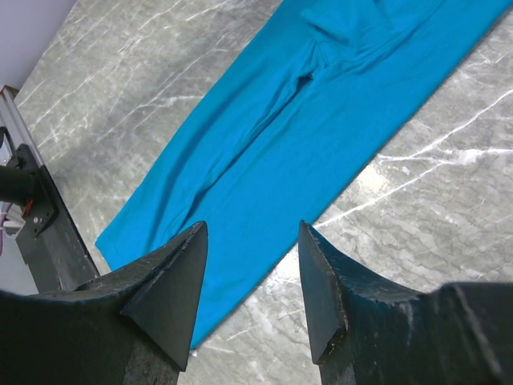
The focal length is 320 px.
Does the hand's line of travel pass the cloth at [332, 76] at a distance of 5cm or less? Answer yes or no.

no

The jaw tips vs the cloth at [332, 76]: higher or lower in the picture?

The jaw tips are lower in the picture.

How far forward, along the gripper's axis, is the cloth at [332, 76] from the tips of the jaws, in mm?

233mm from the fingertips.

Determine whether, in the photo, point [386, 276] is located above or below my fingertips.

Point [386, 276] appears below the fingertips in the photo.

